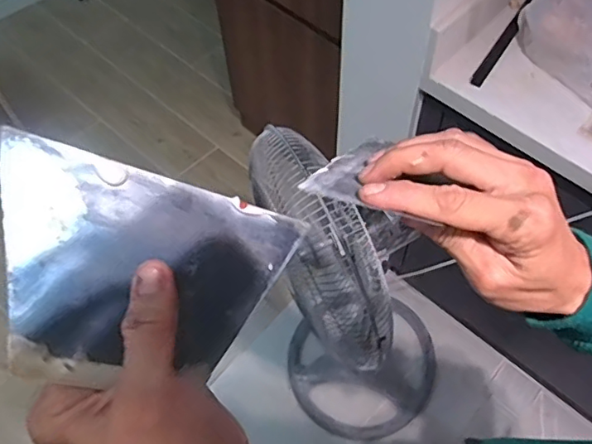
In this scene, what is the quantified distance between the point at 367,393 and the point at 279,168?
2.832 feet

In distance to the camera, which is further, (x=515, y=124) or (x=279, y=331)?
(x=279, y=331)

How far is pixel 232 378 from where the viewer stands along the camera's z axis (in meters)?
1.426

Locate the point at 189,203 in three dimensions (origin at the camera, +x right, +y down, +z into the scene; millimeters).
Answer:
(-52, -10, 277)

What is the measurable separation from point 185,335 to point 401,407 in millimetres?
1246

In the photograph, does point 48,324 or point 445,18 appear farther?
point 445,18

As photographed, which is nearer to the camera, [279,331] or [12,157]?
[12,157]

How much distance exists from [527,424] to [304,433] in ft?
1.926

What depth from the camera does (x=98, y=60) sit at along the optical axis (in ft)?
6.824

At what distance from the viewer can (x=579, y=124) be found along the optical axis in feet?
2.761

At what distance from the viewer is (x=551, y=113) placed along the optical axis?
87.1cm

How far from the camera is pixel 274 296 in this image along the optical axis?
1.531 metres

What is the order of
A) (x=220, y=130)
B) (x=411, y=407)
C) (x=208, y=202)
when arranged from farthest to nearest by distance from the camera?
(x=220, y=130) → (x=411, y=407) → (x=208, y=202)

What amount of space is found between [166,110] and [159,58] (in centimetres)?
29.1

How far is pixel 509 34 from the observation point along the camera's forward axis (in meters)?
0.936

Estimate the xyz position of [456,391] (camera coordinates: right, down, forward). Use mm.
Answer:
(432, 453, 1434)

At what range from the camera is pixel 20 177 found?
9.80 inches

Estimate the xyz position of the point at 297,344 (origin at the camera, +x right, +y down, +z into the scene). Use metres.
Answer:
(0.010, 0.328, 1.500)

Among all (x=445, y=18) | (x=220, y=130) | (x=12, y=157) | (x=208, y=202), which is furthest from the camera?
(x=220, y=130)

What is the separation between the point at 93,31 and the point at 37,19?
0.194 metres

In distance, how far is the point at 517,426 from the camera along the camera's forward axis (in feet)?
4.587

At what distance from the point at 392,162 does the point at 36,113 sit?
178.2cm

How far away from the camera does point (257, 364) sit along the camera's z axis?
1.503 metres
